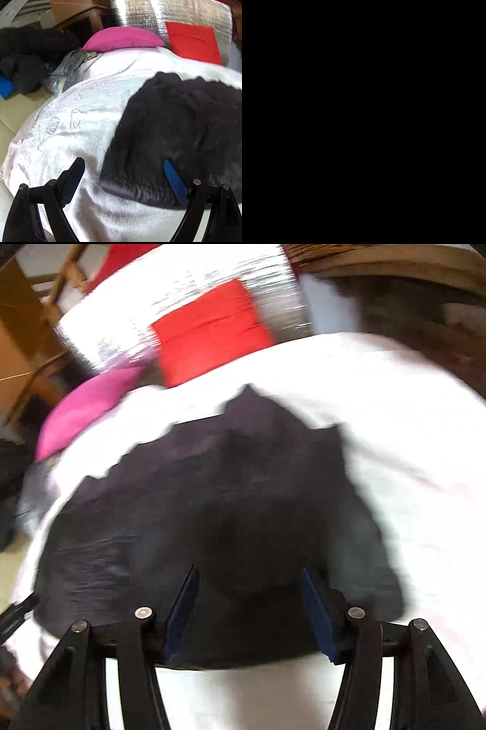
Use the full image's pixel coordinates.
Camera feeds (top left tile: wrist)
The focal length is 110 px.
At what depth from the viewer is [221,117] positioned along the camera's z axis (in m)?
0.128

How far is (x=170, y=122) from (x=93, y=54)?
53.9 cm

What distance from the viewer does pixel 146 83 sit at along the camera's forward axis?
0.240m

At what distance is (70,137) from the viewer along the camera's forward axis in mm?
252

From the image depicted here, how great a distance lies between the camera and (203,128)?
4.98 inches

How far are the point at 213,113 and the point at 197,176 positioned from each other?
11.0 cm

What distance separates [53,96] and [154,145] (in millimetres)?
512

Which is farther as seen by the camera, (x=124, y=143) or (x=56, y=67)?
(x=56, y=67)

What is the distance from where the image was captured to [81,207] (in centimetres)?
13.7

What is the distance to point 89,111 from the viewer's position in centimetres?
30.4

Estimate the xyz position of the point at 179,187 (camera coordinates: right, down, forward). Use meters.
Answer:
(0.044, 0.049, 0.067)

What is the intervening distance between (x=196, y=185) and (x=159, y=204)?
0.068 meters

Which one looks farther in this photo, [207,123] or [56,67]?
[56,67]

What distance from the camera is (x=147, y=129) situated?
14.8 cm

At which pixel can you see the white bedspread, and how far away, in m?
(72, 119), 0.304 m

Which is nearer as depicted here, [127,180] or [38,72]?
[127,180]

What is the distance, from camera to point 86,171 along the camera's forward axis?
18.1 centimetres

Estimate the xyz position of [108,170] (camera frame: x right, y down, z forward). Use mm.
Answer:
(-16, 60, 128)
